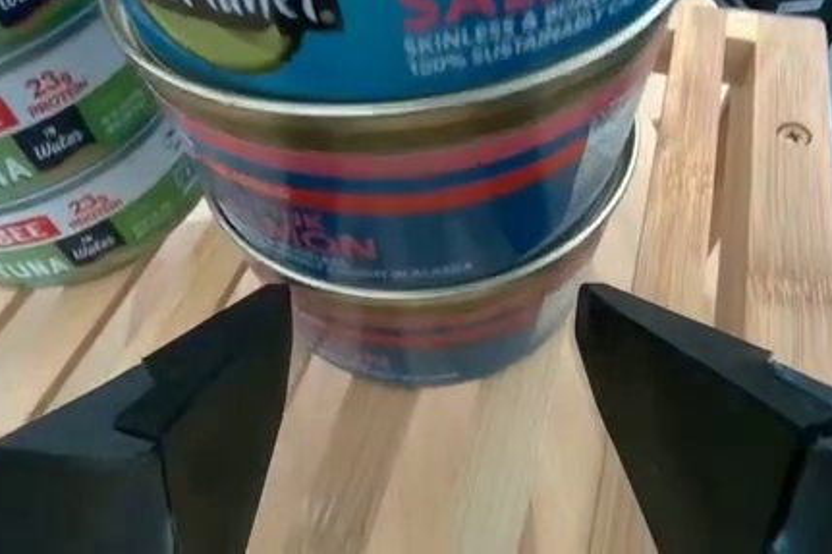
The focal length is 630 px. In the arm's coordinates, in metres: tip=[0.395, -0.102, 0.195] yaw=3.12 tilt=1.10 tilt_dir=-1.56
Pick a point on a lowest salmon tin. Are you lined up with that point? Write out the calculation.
Lowest salmon tin: at (421, 273)
Where the gripper would land if lowered straight down: (435, 322)
Error right in the image ≈ -0.002 m
Error up in the image ≈ -0.003 m
Image right, in the arm's axes = (cos(yaw), sin(yaw)) = (cos(3.12), sin(3.12)) = (-1.000, 0.022)
Image up, in the arm's axes = (-sin(yaw), cos(yaw)) = (-0.022, -1.000)
Move = error right · image right + error up · image up = -0.002 · (-1.000, 0.022) + (-0.003) · (-0.022, -1.000) = (0.002, 0.003) m
Target = tip + move = (0.395, -0.102) + (0.002, 0.003) = (0.397, -0.099) m
Length of the move = √(0.002² + 0.003²) = 0.004 m
Lined up (within 0.02 m)? 0.004 < 0.02, so yes
